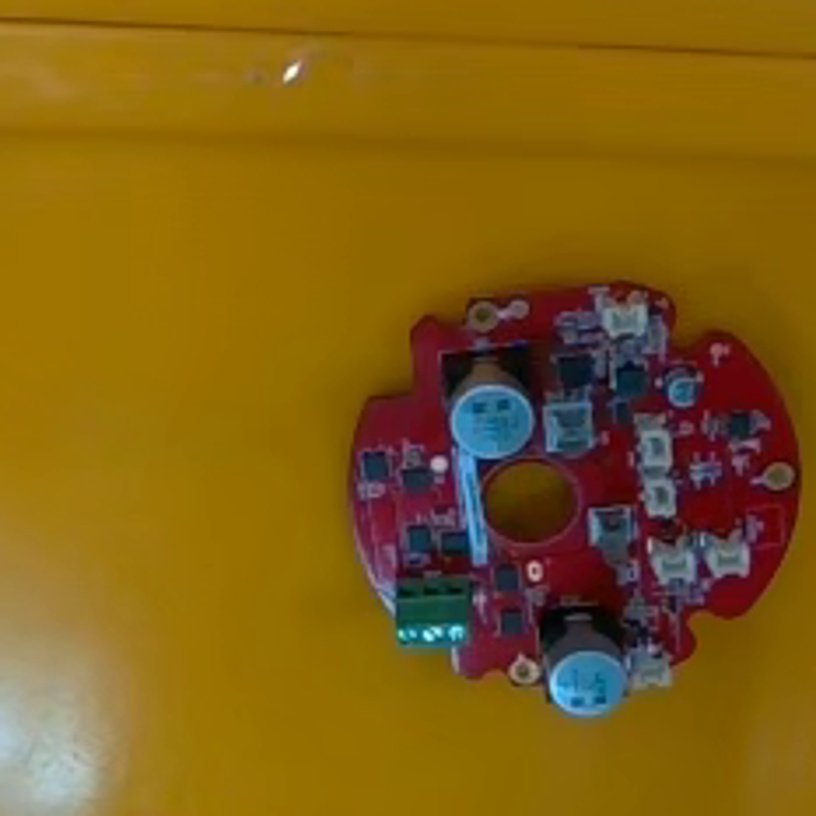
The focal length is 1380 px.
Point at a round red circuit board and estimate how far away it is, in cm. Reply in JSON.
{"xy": [656, 485], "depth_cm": 27.6}
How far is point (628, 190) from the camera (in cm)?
26.9
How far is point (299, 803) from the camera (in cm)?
31.7
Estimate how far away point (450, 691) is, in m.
0.31
